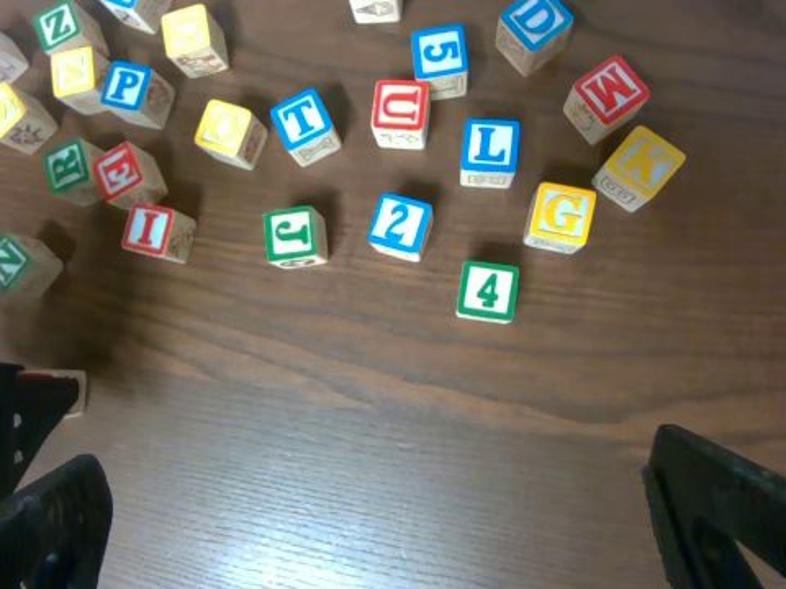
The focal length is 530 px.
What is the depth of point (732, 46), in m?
0.307
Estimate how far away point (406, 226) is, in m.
0.297
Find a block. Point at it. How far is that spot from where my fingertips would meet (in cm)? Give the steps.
Where the fingertips would meet: pixel (360, 487), depth ~ 9.5 cm
Block: pixel (608, 97), depth ~ 28.6 cm
Forward = object depth - fingertip depth = 28.6 - 9.5 = 19.1 cm
Right of the fingertips ~ 13.4 cm
Down from the fingertips ~ -14.0 cm
Straight-line distance = sqrt(forward**2 + right**2 + down**2) = sqrt(19.1**2 + 13.4**2 + (-14.0)**2) = 27.2 cm
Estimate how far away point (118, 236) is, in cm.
36.1
